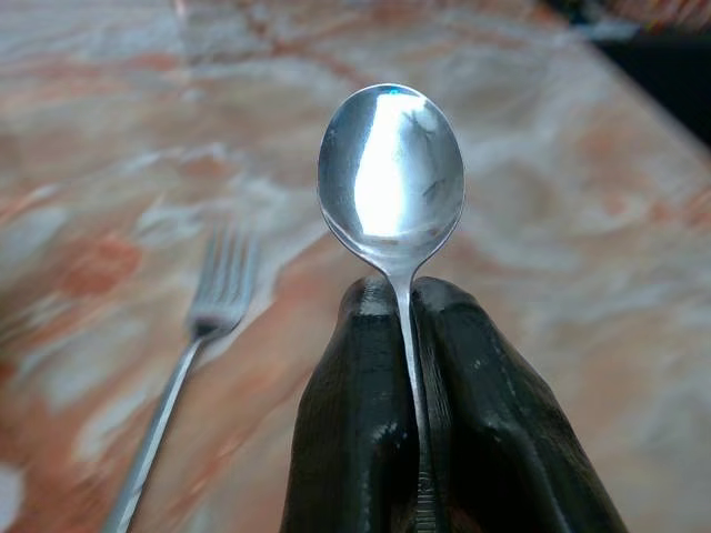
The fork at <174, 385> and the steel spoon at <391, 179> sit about 103 millimetres from each other.
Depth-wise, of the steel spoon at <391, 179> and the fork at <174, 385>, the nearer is the steel spoon.
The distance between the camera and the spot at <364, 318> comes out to 76 millimetres.
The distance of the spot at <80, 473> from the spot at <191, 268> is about 89 millimetres.
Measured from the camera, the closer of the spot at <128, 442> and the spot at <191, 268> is the spot at <128, 442>.
